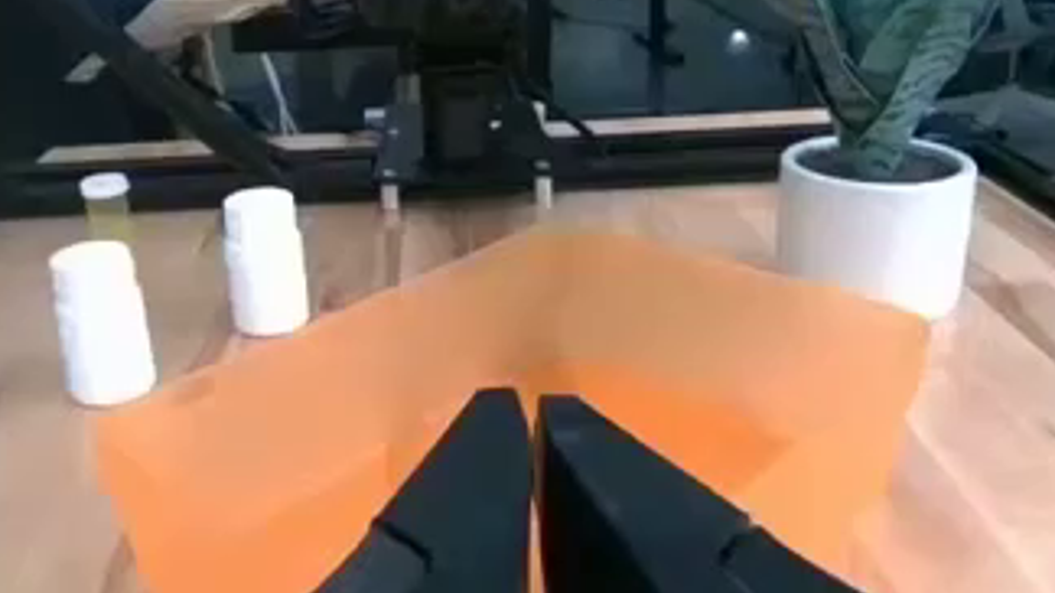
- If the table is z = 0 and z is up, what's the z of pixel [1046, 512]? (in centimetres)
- 0 centimetres
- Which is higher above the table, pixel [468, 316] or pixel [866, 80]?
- pixel [866, 80]
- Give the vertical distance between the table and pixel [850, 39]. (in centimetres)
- 13 centimetres
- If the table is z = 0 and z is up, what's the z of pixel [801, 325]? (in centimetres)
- 5 centimetres
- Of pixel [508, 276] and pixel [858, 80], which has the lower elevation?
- pixel [508, 276]
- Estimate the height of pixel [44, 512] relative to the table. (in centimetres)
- 0 centimetres
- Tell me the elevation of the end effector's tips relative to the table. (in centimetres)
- 19 centimetres
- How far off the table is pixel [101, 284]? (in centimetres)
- 6 centimetres
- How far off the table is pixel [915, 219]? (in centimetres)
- 5 centimetres
